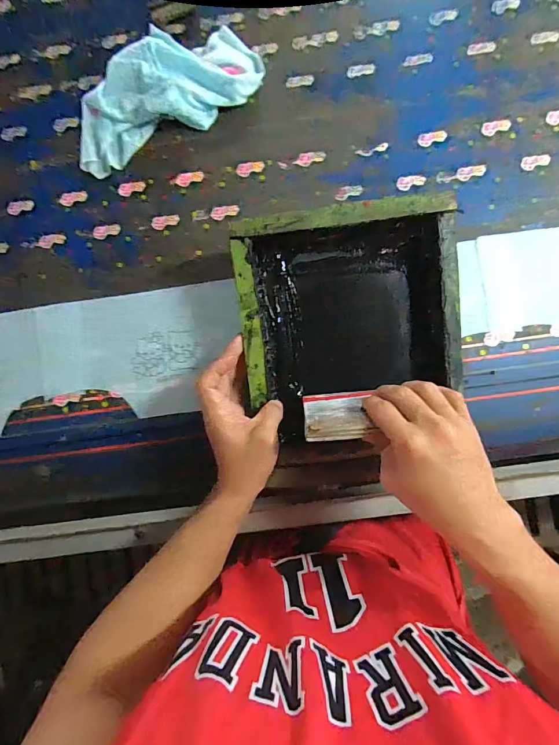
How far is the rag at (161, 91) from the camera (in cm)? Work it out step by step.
Opposite edges: (80, 167), (248, 47)
Actual size ≈ 25.8 cm
Size in pixels = √((248 - 80)² + (167 - 47)²) = 206 px
Focal length ≈ 390 px
Distance from the camera = focal length · actual size / size in pixels = 390 · 25.8 / 206 = 48.8 cm
